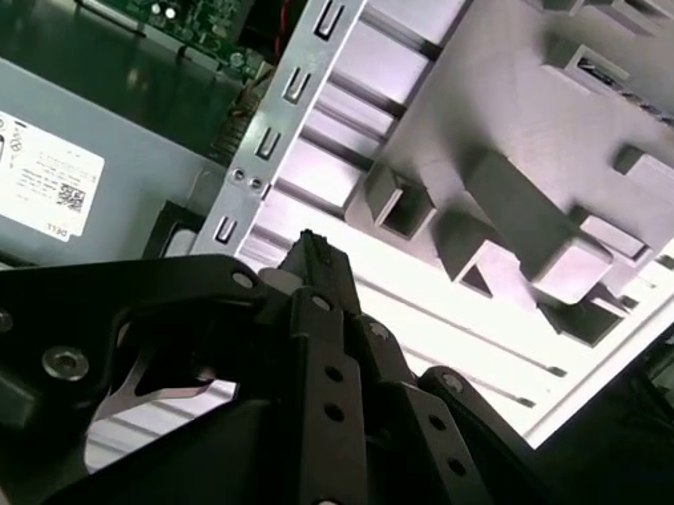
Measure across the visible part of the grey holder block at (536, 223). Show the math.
Physical span ≈ 3.0 cm
Edges: (513, 250), (554, 205)
Apparent span = sqrt((554 - 513)^2 + (250 - 205)^2) = 61 px
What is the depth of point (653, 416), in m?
1.21
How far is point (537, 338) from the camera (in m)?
0.43
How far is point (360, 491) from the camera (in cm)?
7.3
